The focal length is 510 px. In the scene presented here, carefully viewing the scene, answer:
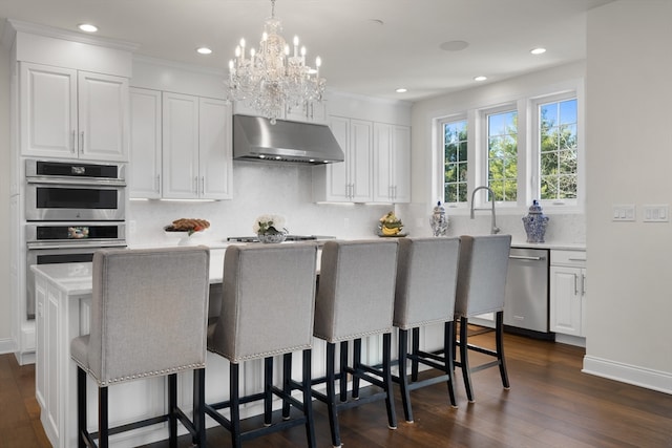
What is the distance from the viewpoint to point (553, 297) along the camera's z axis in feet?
14.9

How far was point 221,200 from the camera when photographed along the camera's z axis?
213 inches

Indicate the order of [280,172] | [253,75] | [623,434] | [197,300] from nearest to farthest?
[197,300], [623,434], [253,75], [280,172]

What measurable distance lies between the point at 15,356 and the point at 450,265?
11.9ft

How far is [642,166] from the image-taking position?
3355 millimetres

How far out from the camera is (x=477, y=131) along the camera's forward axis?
230 inches

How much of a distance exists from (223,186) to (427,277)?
9.42ft

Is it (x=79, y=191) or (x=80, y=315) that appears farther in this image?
(x=79, y=191)

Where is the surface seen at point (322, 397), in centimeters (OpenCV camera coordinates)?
(-7, 89, 259)

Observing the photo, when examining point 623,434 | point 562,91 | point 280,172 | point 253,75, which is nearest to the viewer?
point 623,434

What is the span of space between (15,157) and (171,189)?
1.27 m

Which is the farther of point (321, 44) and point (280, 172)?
point (280, 172)

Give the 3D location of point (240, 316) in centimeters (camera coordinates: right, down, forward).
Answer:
(-41, 40, 220)

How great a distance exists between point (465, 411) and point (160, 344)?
1.84 meters

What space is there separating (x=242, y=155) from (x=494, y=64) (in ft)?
8.61

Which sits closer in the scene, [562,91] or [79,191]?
[79,191]

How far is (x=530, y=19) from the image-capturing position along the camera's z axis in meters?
3.77

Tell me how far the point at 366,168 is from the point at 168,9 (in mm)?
3194

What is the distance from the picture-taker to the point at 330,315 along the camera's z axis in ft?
8.27

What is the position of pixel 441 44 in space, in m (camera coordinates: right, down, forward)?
(0.91, -1.54, 4.34)

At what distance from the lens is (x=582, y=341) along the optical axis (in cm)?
445

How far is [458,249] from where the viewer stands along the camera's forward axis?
9.75 ft

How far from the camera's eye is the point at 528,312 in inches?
186
